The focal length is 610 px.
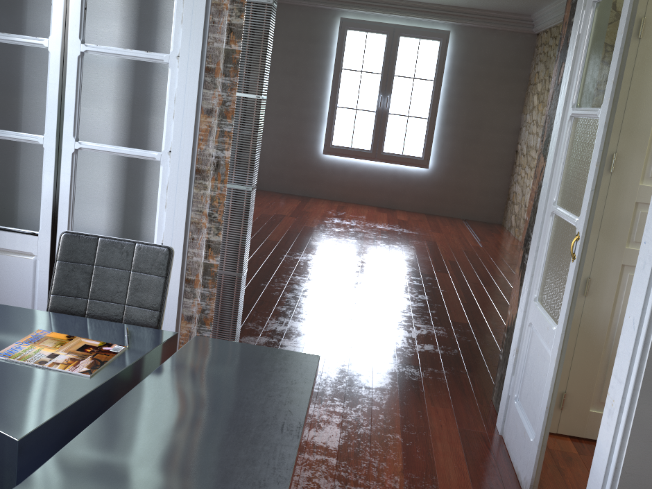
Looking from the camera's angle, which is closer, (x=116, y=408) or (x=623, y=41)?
(x=116, y=408)

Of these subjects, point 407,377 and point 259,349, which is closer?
point 259,349

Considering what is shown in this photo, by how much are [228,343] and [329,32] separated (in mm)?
7515

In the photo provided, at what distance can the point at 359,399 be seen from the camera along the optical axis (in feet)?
10.7

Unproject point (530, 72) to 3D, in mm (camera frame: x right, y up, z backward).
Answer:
(2925, 2452, -8623)

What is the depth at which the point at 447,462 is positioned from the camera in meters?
2.81

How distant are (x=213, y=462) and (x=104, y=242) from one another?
1.09 meters

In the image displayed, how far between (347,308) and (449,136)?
5.08 metres

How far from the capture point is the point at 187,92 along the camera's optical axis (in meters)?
2.64

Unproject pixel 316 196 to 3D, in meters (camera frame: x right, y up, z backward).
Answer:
(-0.14, 0.73, -9.35)

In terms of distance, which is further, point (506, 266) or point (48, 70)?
point (506, 266)

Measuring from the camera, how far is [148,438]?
1519mm

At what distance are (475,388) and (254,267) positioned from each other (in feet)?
7.81

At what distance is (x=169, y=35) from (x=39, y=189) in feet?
3.49

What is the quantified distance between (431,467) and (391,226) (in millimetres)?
5327

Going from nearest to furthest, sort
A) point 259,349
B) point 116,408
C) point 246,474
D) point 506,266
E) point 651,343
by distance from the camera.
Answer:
point 246,474
point 116,408
point 651,343
point 259,349
point 506,266

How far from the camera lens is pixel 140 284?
2239 millimetres

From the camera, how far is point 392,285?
5367mm

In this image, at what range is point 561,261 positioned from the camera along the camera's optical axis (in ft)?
8.45

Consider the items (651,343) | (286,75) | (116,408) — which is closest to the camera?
(116,408)

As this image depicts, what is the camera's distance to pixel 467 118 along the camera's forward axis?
350 inches

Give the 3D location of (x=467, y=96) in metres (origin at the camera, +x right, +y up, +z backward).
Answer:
(2.06, 2.15, -8.82)

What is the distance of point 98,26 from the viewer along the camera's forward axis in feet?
9.73
